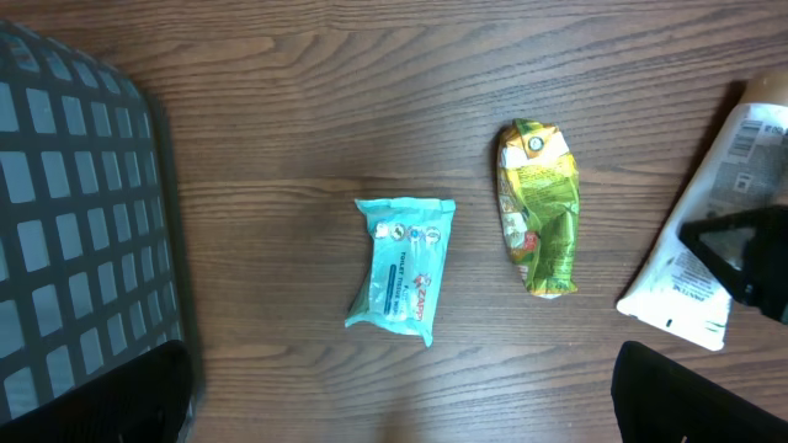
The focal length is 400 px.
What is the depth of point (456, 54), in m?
0.333
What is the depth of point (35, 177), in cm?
21.3
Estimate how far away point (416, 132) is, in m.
0.347
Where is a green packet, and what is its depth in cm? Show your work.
Pixel: (537, 166)
Endpoints: (538, 122), (538, 295)
Span in the image = 295 - 122 = 173 px
Real span ≈ 13.0 cm
Depth = focal length * real span / span in the image = 400 * 13.0 / 173 = 30.1 cm
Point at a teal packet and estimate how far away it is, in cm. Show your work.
Pixel: (409, 222)
Endpoints: (394, 332), (406, 198)
Span in the image = sqrt((406 - 394)^2 + (332 - 198)^2) = 135 px
Real span ≈ 12.4 cm
Depth = focal length * real span / span in the image = 400 * 12.4 / 135 = 36.7 cm
